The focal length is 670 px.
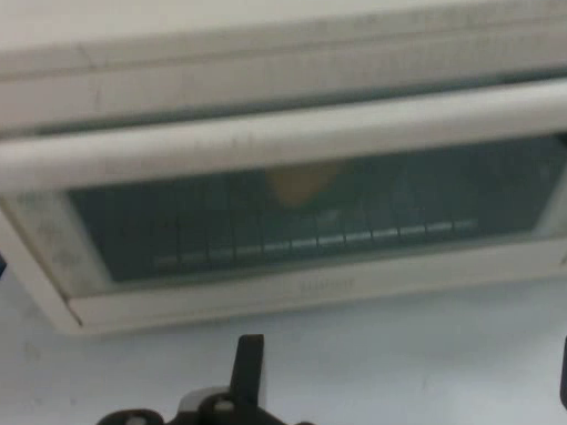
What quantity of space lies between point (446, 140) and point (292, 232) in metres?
0.155

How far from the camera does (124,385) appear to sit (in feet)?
1.736

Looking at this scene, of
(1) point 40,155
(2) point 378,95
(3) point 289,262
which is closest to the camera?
(1) point 40,155

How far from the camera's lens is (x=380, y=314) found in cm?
55.1

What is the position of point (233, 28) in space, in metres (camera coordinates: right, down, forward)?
(-0.024, -0.088, 0.325)

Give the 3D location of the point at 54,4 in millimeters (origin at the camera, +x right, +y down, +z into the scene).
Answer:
(-111, -101, 335)

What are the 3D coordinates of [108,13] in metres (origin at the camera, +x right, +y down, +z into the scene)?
(-0.084, -0.096, 0.330)

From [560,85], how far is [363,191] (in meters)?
0.144

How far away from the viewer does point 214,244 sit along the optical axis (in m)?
0.455

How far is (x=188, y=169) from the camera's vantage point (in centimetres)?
31.8

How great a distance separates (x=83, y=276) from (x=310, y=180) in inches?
6.59

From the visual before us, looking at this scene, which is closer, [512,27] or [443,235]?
[512,27]

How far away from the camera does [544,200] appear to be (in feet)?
1.498

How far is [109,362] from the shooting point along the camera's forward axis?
54.0cm

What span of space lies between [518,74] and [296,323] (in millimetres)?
276

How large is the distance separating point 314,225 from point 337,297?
0.274ft

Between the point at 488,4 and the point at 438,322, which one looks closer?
the point at 488,4

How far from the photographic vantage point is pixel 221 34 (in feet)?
1.070

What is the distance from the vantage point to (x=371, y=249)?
479 mm

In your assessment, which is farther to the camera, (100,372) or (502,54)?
(100,372)

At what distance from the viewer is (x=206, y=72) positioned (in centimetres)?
34.0

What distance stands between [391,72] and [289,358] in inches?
10.59

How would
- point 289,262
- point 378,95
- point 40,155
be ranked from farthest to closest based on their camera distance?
1. point 289,262
2. point 378,95
3. point 40,155
